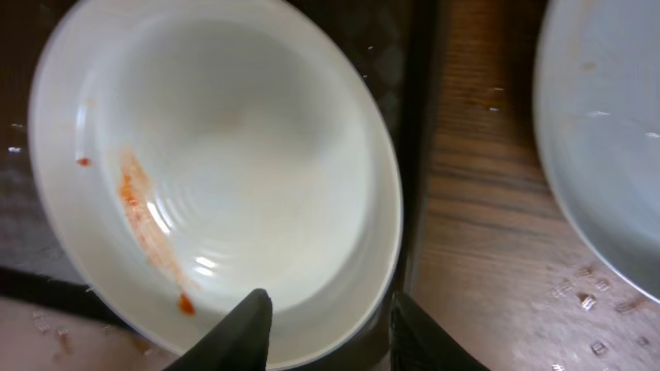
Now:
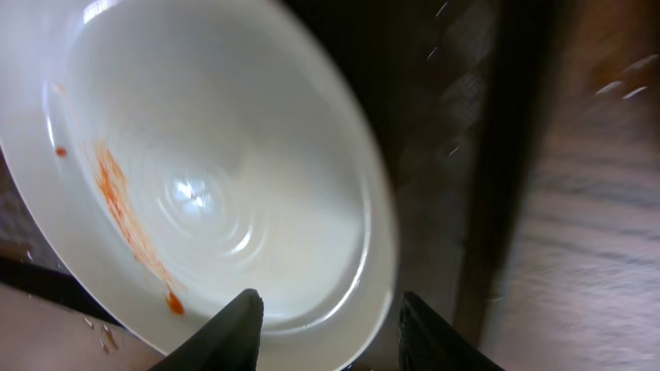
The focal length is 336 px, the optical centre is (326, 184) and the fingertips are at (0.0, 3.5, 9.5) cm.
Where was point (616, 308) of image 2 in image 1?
[497, 266]
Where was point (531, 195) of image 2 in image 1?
[429, 177]
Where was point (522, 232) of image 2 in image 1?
[426, 207]
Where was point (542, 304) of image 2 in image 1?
[450, 267]
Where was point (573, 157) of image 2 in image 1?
[454, 150]
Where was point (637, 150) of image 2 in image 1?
[496, 147]
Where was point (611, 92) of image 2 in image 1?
[476, 109]
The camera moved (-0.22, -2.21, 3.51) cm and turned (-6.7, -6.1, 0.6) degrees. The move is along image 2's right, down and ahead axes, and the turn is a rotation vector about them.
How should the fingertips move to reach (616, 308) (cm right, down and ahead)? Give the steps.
Match in image 1: (497, 266)
Lens distortion: small
Corrected for the turn = (497, 266) rotated by (6.7, 6.1, -0.6) degrees = (541, 227)
Disparity in y = 227 − 308 = -81 px
Pixels from centre = 227 − 184 = 43 px
Depth = (focal length × move down − pixels from centre × move ahead) / disparity = (336 × (-2.21) − 43 × 3.51) / (-81) = (-742.56 − 150.93) / (-81) = -893.49 / (-81) = 11.0 cm
Right of the camera = (x − centre x) × depth / focal length = (616 − 326) × 11.0 / 336 = 9.5 cm
Down from the camera = (y − centre y) × depth / focal length = (308 − 184) × 11.0 / 336 = 4.1 cm
From the fingertips = (right, down, depth) − fingertips = (9.5, 4.1, 11.0) − (0.0, 3.5, 9.5) = (9.5, 0.6, 1.5) cm
Is that point where the fingertips would close? no
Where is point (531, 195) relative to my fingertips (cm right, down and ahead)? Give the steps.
Match in image 1: (429, 177)
Lens distortion: small
Corrected for the turn = (429, 177) rotated by (6.7, 6.1, -0.6) degrees = (471, 135)
Disparity in x = 471 − 531 = -60 px
Pixels from centre = 471 − 326 = 145 px
Depth = (focal length × move right − pixels from centre × move ahead) / disparity = (336 × (-0.22) − 145 × 3.51) / (-60) = (-73.92 − 508.95) / (-60) = -582.87 / (-60) = 9.7 cm
Right of the camera = (x − centre x) × depth / focal length = (531 − 326) × 9.7 / 336 = 5.9 cm
Down from the camera = (y − centre y) × depth / focal length = (195 − 184) × 9.7 / 336 = 0.3 cm
From the fingertips = (right, down, depth) − fingertips = (5.9, 0.3, 9.7) − (0.0, 3.5, 9.5) = (5.9, -3.2, 0.2) cm
Is that point where the fingertips would close? no
